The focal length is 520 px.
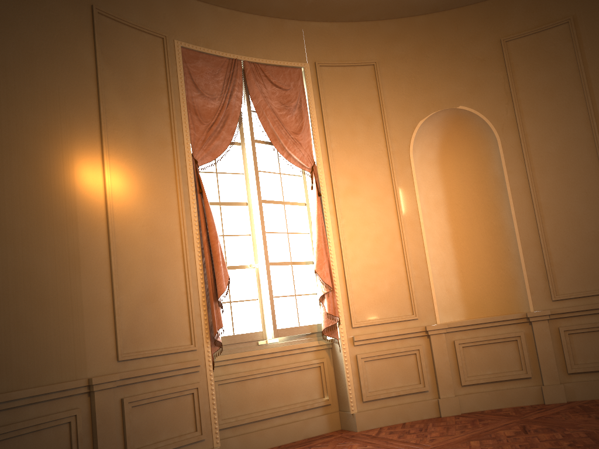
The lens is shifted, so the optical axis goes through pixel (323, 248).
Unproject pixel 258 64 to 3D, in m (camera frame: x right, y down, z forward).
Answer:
(-0.66, -1.87, 5.27)

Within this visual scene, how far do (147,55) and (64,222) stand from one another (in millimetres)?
1773

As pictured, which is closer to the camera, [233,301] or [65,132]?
[65,132]

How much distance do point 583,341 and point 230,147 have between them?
12.7 feet

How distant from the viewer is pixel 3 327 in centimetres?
305

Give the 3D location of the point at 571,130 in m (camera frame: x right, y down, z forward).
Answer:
(2.50, -1.19, 5.22)

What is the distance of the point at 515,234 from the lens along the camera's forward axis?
5.33m

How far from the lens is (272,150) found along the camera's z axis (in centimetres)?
529

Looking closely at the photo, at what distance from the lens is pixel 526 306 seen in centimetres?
529

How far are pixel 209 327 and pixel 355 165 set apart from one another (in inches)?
89.1

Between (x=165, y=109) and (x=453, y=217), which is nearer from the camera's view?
(x=165, y=109)

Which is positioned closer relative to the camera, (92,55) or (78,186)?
(78,186)

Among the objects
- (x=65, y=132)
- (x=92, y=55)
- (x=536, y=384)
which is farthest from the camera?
(x=536, y=384)

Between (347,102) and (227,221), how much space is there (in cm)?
184

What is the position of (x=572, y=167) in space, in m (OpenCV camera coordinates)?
(2.49, -0.81, 5.19)

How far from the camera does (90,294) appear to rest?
3.65 meters

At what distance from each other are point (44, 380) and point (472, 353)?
3800 mm

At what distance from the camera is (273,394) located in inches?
191

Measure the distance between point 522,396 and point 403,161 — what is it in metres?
2.65

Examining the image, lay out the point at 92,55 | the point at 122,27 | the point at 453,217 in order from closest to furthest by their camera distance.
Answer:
the point at 92,55, the point at 122,27, the point at 453,217

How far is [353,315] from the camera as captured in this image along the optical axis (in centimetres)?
510

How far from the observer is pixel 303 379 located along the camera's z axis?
504cm

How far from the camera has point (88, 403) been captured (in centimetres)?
348
